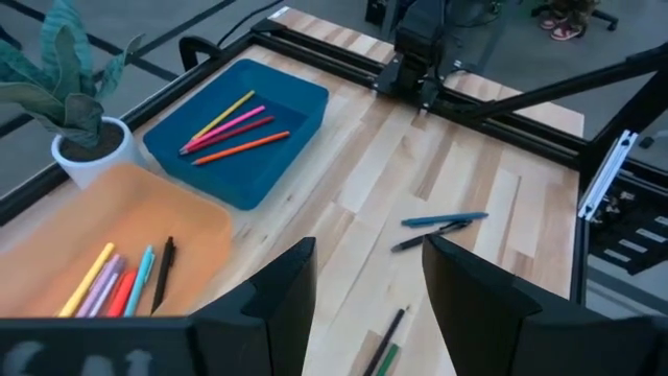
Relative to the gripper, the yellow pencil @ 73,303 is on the left.
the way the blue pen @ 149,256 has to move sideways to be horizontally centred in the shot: right.
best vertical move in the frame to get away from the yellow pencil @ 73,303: up
